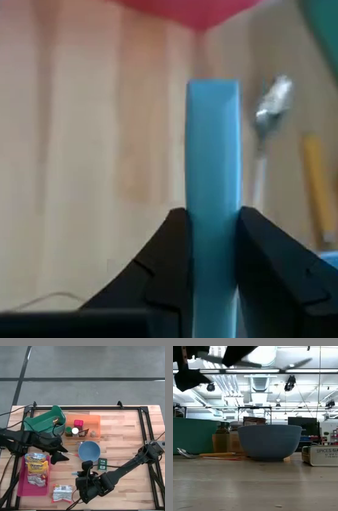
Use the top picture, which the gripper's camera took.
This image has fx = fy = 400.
If I'm looking through this camera, how far away is the light-blue-handled utensil near (213, 155)?
Answer:
0.100m.
Which has the larger depth value, point (321, 195) or point (81, 31)?
Answer:
Point (321, 195).
Point (276, 307) or point (179, 151), farther from camera?
Answer:
Point (179, 151).
Which is the more distant of point (90, 119) and point (28, 263)?
Answer:
Point (90, 119).
Depth of point (104, 102) from the viewer?
Answer:
0.272m.
